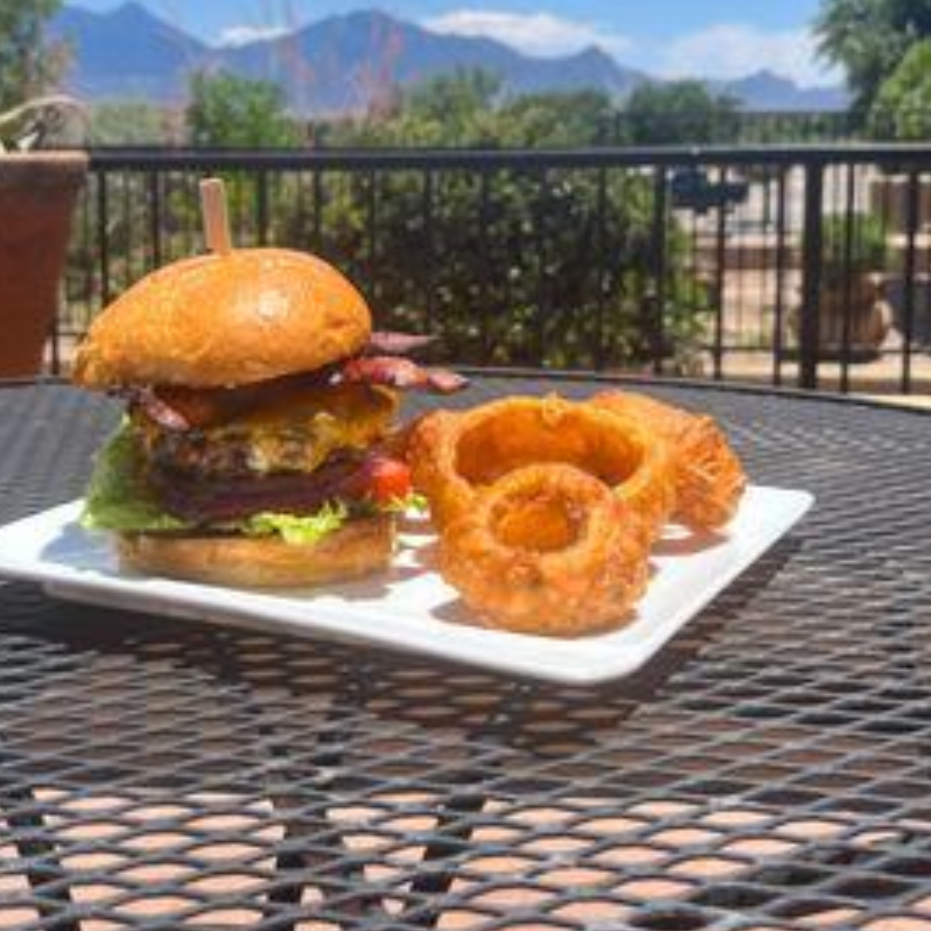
[INFO] the spot at column 362, row 502 depth from viewpoint: 828 mm
[INFO] the sesame-free bun crust at column 225, row 323 distance from lens: 828 mm
[INFO] the burger at column 250, row 421 → the bottom bun at column 264, row 554 length: 54 mm
[INFO] depth of the burger at column 250, row 421: 838 mm
[INFO] straight-line distance the white rectangular plate at column 397, row 593 to the onion ring at column 540, row 442: 83 mm
